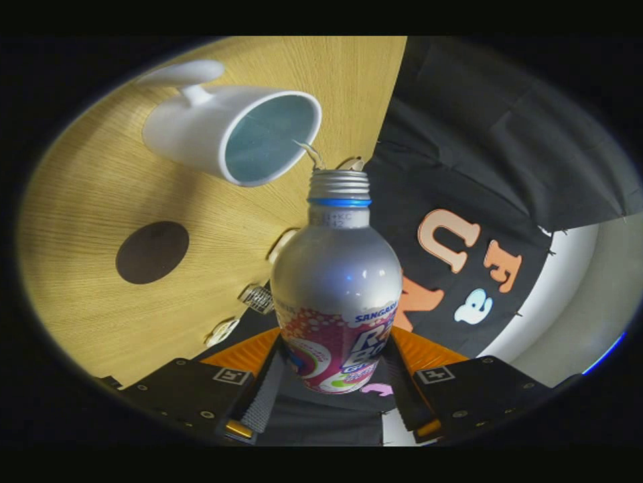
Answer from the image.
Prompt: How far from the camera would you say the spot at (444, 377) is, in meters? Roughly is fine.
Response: Looks like 0.06 m.

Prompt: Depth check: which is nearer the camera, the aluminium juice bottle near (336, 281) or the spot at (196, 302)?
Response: I'd say the aluminium juice bottle near (336, 281).

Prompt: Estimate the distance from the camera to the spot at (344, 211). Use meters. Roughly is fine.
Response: Roughly 0.09 m.

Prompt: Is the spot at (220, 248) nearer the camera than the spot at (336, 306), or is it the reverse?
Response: Should be the spot at (336, 306).

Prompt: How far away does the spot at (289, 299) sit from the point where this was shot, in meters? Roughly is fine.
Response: It's about 0.09 m away.

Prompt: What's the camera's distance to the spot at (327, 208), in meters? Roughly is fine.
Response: Around 0.09 m.

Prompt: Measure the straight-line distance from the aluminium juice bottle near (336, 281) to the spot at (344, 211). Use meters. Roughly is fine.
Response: roughly 0.03 m

